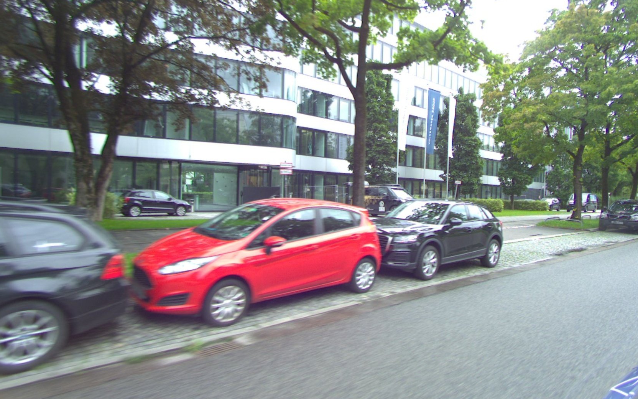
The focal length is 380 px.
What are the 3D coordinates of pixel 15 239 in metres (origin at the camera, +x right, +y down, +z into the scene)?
(-2.65, 0.34, 3.31)

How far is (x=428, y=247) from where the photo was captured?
23.8 feet

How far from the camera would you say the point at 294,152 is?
27.2 meters

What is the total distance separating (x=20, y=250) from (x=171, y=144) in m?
21.4

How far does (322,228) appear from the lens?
5660 millimetres

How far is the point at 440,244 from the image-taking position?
7.58 m

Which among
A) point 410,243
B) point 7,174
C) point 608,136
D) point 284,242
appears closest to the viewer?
point 284,242

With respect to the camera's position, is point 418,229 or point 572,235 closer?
point 418,229

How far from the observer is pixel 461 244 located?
794cm

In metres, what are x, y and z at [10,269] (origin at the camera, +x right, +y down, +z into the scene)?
(-2.57, 0.56, 3.15)

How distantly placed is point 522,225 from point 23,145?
26.0m

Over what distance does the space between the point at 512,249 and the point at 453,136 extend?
30.7 meters

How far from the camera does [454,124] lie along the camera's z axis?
38694 millimetres

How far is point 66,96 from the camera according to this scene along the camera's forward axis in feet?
36.8

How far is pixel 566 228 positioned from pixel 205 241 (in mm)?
20016

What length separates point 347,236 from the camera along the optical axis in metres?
5.89

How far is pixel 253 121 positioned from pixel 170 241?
2153cm

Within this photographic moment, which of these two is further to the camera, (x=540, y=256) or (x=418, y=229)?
(x=540, y=256)

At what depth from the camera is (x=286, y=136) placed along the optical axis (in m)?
30.3

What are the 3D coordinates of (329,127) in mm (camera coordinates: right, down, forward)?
(867, -5960, 32864)

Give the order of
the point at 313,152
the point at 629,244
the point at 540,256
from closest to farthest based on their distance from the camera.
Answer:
the point at 540,256 → the point at 629,244 → the point at 313,152

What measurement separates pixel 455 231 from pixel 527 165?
44.5 metres
